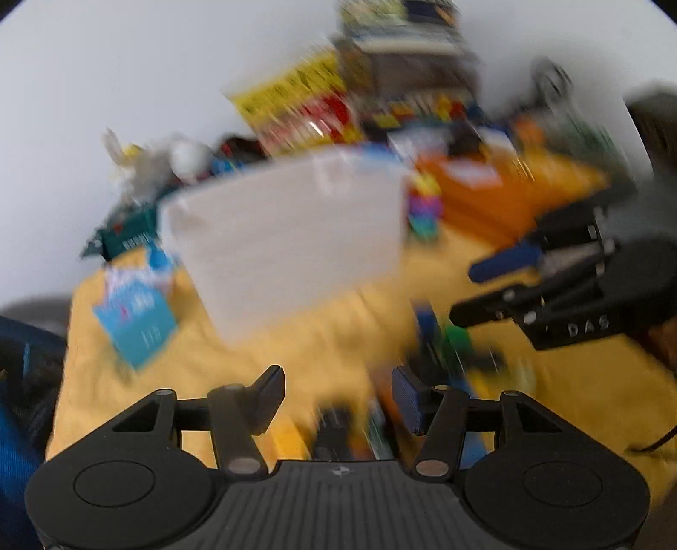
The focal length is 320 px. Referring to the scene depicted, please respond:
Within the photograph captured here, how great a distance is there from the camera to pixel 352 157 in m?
0.423

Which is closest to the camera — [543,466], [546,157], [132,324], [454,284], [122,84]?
[543,466]

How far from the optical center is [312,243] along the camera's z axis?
30.9cm

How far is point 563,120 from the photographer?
38.2 centimetres

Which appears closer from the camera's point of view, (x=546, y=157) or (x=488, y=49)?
(x=546, y=157)

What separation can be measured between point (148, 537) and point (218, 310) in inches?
10.88

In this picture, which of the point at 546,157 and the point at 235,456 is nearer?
the point at 235,456

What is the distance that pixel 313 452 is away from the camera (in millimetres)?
203

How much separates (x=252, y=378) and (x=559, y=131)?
56.0 centimetres

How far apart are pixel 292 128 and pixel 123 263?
0.418 meters

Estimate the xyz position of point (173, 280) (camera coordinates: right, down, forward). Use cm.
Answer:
(-24.7, 0.5, 42.9)

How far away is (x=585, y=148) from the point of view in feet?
1.170

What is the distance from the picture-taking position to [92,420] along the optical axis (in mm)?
227

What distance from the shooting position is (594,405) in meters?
0.199

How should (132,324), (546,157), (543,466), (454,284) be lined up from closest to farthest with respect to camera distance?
(543,466) → (132,324) → (454,284) → (546,157)

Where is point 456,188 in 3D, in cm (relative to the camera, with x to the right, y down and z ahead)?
(18.0, -13.6, 45.4)

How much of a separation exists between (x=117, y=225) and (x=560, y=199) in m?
0.750

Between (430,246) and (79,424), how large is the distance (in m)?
0.498

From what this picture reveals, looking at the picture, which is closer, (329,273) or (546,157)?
(329,273)

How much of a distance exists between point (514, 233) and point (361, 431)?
32.7 centimetres

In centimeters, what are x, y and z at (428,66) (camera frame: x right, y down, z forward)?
(19.3, -45.6, 55.8)

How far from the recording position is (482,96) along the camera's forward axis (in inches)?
23.86

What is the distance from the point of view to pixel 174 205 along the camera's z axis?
1.159 ft
